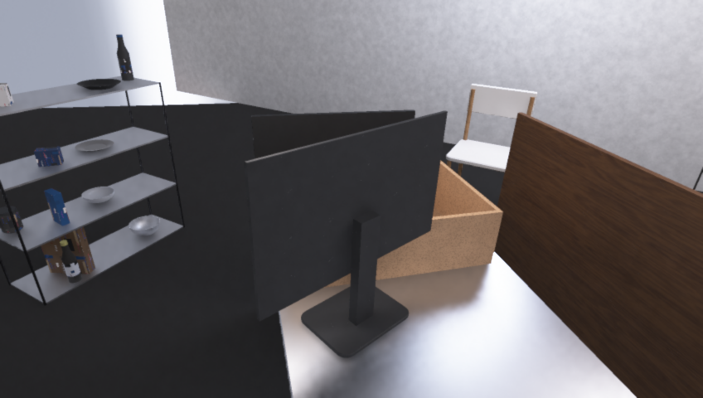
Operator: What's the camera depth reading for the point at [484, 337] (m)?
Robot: About 0.958 m.
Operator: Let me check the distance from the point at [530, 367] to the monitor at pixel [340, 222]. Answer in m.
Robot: About 0.505 m.
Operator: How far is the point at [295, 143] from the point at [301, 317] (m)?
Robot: About 0.899 m.
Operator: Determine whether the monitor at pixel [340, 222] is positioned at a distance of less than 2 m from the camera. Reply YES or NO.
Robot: YES.
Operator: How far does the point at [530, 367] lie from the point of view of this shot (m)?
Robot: About 0.884 m.
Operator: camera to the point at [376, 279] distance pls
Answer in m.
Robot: About 1.129 m.
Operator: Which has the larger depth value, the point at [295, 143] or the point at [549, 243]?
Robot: The point at [295, 143].
